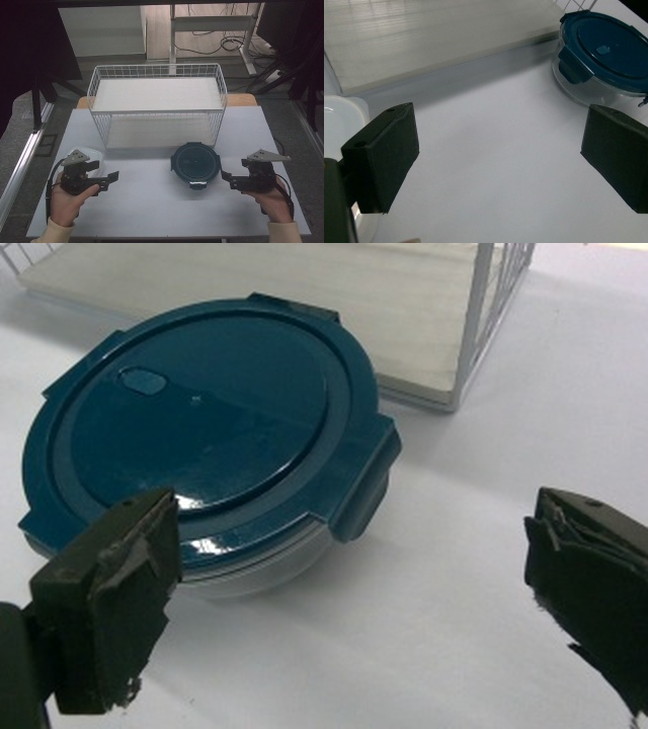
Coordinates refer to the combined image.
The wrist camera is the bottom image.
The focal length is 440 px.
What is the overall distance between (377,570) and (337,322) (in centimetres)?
11.8

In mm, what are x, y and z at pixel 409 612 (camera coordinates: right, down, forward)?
(38, 56, 197)

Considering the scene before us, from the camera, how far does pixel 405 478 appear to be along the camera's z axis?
236 millimetres

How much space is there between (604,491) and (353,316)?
17.9cm

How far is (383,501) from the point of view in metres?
0.229

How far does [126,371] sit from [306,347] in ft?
0.269

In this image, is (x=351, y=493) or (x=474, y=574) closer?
(x=351, y=493)

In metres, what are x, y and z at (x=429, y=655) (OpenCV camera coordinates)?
(0.045, 0.071, 0.186)

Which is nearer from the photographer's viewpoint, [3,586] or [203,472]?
[203,472]

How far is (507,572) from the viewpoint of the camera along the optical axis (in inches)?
7.97

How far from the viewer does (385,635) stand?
19.2 centimetres

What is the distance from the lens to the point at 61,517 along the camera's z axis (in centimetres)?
15.7

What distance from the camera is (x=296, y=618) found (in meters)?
0.200

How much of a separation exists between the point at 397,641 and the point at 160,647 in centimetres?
10.6

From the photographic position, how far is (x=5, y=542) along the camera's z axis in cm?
23.9

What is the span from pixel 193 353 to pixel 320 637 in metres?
0.139

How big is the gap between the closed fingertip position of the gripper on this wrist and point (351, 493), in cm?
3.8

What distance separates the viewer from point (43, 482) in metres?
0.166

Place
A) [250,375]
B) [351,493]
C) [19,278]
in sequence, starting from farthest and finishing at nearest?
1. [19,278]
2. [250,375]
3. [351,493]

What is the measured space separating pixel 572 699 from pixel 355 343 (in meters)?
0.168

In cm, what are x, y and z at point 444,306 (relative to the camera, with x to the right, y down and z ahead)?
(7.7, -11.5, 28.4)

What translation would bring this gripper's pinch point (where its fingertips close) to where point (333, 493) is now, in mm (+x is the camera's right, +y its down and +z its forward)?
(-4, -4, 37)

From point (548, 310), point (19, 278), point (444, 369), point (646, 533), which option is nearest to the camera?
point (646, 533)

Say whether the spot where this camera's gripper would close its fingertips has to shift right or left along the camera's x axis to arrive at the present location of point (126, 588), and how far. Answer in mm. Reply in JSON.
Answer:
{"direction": "left", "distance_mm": 39}

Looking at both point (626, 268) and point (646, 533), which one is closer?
point (646, 533)

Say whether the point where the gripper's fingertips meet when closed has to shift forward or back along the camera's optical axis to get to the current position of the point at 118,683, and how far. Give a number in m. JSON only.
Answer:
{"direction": "back", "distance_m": 0.045}

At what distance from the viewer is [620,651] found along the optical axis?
73mm
